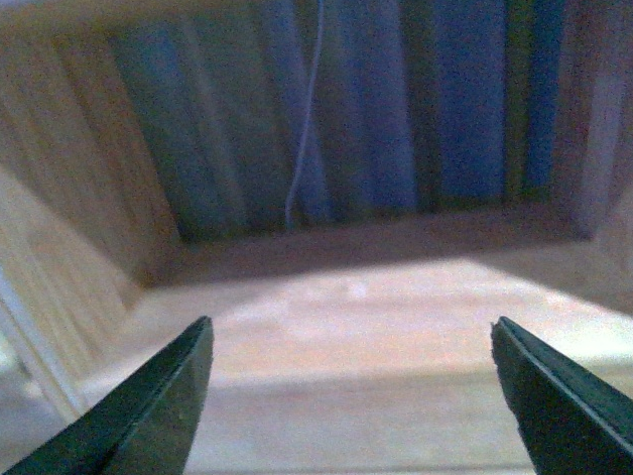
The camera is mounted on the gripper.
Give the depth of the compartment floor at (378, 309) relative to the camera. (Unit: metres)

Maybe 0.445 m.

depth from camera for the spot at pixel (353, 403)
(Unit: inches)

Close to 14.4 in.

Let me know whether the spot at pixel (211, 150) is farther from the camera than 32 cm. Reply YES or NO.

YES.

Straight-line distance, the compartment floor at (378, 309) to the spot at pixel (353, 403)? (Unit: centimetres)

Around 11.3 cm, point to point.

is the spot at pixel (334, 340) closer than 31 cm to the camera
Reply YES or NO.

NO.

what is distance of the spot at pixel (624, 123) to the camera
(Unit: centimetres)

39.9 cm from the camera.

